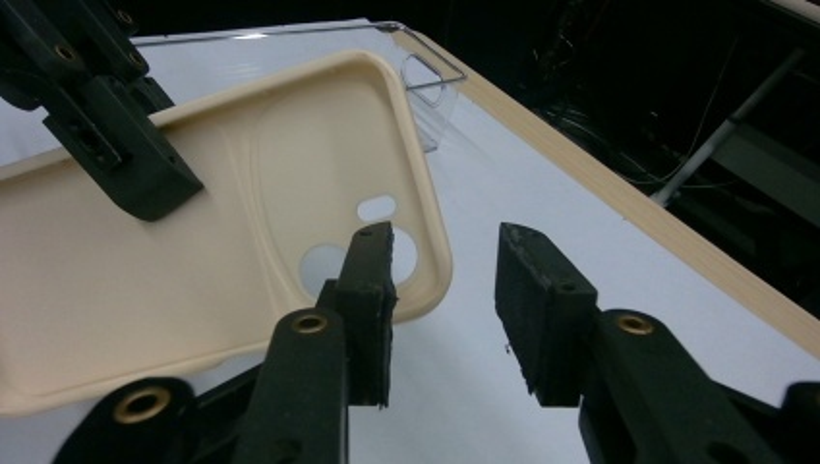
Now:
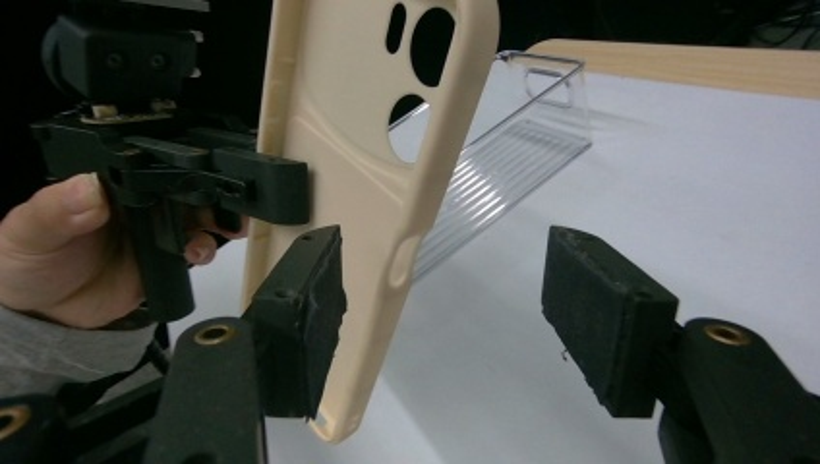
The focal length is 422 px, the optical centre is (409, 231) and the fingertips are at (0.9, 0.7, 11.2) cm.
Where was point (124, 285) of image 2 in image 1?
out of view
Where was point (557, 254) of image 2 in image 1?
[503, 250]
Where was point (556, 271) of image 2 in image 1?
[503, 267]
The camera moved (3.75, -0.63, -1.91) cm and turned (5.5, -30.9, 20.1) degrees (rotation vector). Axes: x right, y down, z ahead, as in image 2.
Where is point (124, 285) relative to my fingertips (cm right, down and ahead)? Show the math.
Match in image 1: out of view, so can't triangulate
Depth by eye ≈ 23.2 cm
Right of the camera = (x - centre x) * depth / focal length = (124 - 409) * 23.2 / 422 = -15.7 cm
Down from the camera = (y - centre y) * depth / focal length = (285 - 231) * 23.2 / 422 = 3.0 cm
Offset = (right, down, depth) - fingertips = (-15.7, 3.0, 23.2) - (0.9, 0.7, 11.2) = (-16.6, 2.3, 12.0) cm
Between the fingers? no
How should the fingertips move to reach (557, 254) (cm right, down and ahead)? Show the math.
Match in image 1: (503, 250)
Lens distortion: small
Without the rotation = (503, 250) rotated by (-5.5, 30.9, -20.1) degrees = (815, 209)
Disparity in x = 815 - 557 = 258 px
Pixels from centre = 815 - 409 = 406 px
Depth = (focal length * move right - pixels from centre * move ahead) / disparity = (422 * 3.75 - 406 * (-1.91)) / 258 = (1582.5 - (-775.46)) / 258 = 2357.96 / 258 = 9.1 cm
Right of the camera = (x - centre x) * depth / focal length = (557 - 409) * 9.1 / 422 = 3.2 cm
Down from the camera = (y - centre y) * depth / focal length = (254 - 231) * 9.1 / 422 = 0.5 cm
Offset = (right, down, depth) - fingertips = (3.2, 0.5, 9.1) - (0.9, 0.7, 11.2) = (2.3, -0.2, -2.1) cm
Between the fingers? maybe
